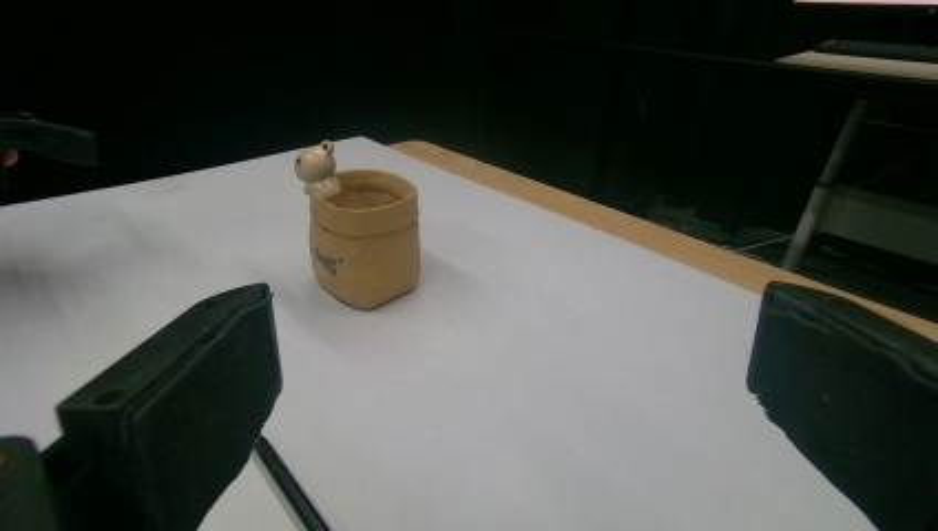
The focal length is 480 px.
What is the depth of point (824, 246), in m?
1.701
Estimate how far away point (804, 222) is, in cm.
145.4
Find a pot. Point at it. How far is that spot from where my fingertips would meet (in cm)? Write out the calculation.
Where the fingertips would meet: pixel (506, 293), depth ≈ 11.2 cm
Pot: pixel (366, 237), depth ≈ 31.2 cm
Forward = object depth - fingertip depth = 31.2 - 11.2 = 20.0 cm
Right of the fingertips ≈ -7.5 cm
Down from the fingertips ≈ -2.4 cm
Straight-line distance = sqrt(forward^2 + right^2 + down^2) = sqrt(20.0^2 + (-7.5)^2 + (-2.4)^2) = 21.5 cm
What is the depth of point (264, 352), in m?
0.080
